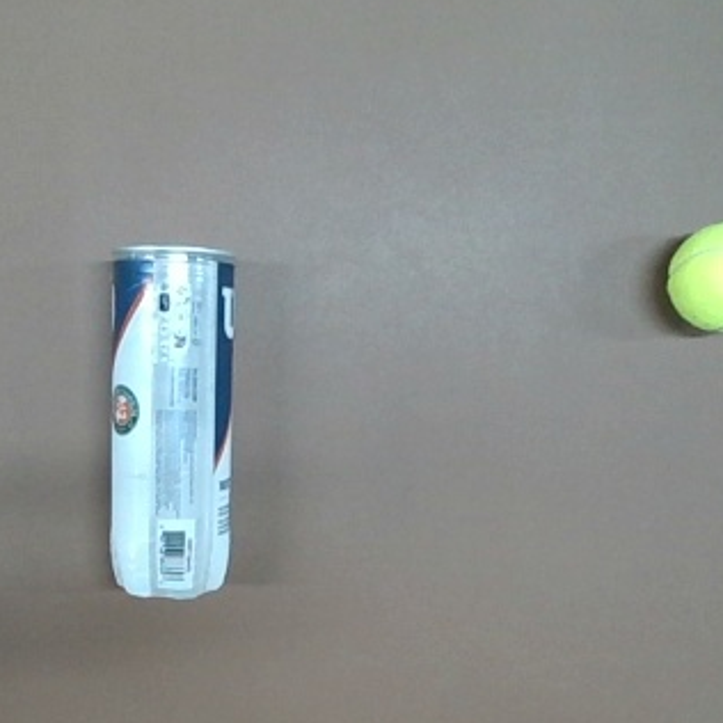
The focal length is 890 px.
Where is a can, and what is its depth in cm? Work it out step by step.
Position in the image: (170, 291)
Endpoints: (170, 595), (174, 248)
Size in the image = √((174 − 170)² + (595 − 248)²) = 347 px
Physical size ≈ 19.9 cm
Distance = focal length × physical size ÷ size in the image = 890 × 19.9 ÷ 347 = 51.0 cm
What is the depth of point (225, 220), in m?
0.564
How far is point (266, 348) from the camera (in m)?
0.577
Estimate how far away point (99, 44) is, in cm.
54.6
